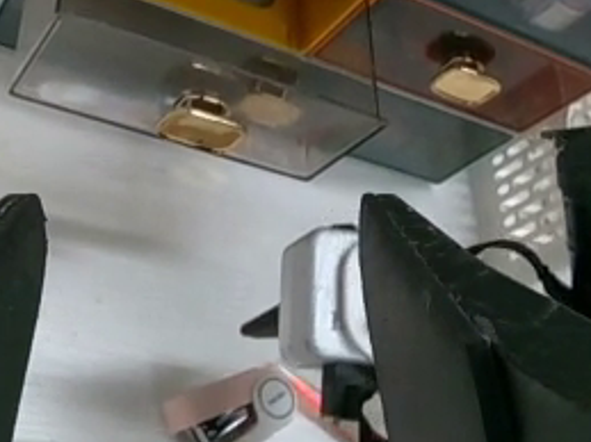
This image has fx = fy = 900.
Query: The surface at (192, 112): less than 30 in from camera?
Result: Yep.
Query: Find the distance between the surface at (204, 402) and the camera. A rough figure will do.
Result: 18 in.
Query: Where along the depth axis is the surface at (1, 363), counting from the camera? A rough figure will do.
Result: 5 in.
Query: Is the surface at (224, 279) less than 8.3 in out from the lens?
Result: Nope.
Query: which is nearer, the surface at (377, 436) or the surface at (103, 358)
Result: The surface at (377, 436).
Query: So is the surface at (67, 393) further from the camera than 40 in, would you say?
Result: Nope.
